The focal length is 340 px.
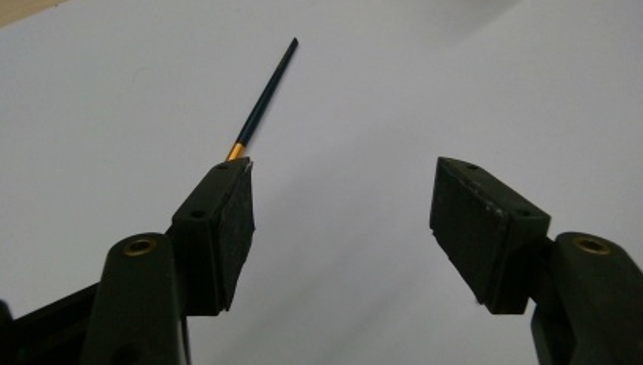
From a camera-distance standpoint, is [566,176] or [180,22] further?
[180,22]

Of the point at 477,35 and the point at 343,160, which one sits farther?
the point at 477,35

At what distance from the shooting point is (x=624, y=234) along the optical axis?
0.653ft

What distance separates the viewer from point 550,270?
70mm

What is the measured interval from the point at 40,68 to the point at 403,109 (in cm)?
28.1

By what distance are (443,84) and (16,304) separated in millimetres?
297

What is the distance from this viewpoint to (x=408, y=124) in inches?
9.34

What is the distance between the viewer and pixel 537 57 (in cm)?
26.9

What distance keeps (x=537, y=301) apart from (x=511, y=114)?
20.4 centimetres

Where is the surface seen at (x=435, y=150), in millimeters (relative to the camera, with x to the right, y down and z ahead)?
(75, -21, 227)

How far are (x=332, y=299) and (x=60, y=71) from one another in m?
0.27

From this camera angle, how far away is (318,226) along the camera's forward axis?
20.1 cm

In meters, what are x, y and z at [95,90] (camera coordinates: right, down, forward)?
(-0.168, -0.068, 0.251)

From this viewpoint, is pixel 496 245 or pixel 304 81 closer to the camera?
pixel 496 245

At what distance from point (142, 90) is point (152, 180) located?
81mm

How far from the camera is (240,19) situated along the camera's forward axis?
0.29 m

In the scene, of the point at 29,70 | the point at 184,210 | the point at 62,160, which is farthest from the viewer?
the point at 29,70

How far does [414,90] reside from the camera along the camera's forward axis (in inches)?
9.93

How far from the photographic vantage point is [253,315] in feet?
0.58

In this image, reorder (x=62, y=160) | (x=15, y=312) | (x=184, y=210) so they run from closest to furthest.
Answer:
(x=184, y=210)
(x=15, y=312)
(x=62, y=160)

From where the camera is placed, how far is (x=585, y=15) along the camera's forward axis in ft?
0.97

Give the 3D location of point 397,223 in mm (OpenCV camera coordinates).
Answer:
(45, 24, 202)

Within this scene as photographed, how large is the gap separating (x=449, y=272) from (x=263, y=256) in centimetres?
10.4
